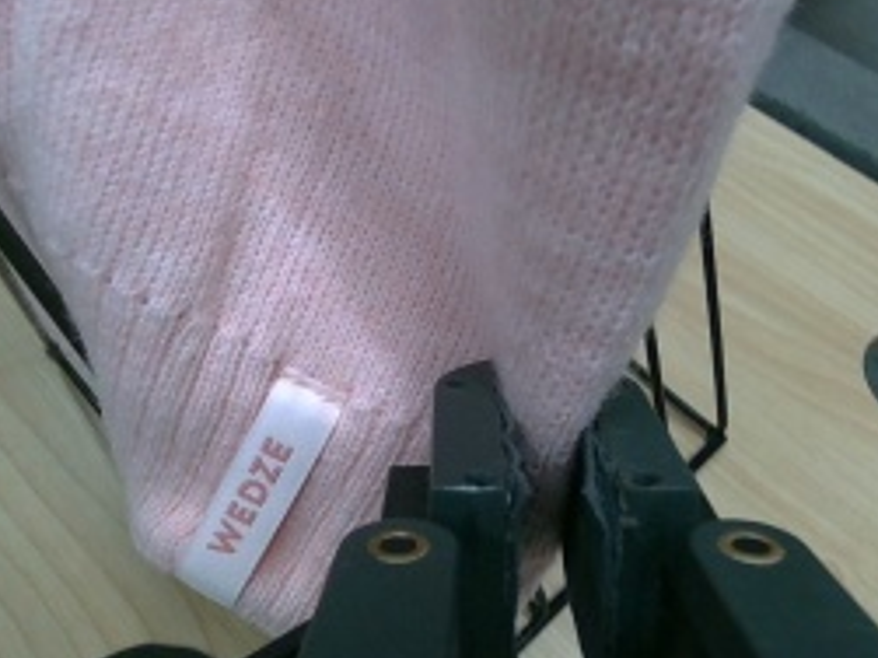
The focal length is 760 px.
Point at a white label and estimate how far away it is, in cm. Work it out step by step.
Location: (285, 439)
Edges: (225, 474), (289, 509)
Size in the image = sqrt((289 - 225)^2 + (509 - 474)^2) = 73 px
Physical size ≈ 1.3 cm
Depth = focal length * physical size / size in the image = 760 * 1.3 / 73 = 13.5 cm
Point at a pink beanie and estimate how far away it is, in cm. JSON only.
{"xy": [348, 169], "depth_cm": 10.8}
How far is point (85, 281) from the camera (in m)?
0.111
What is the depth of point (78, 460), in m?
0.257
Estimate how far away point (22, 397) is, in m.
0.268
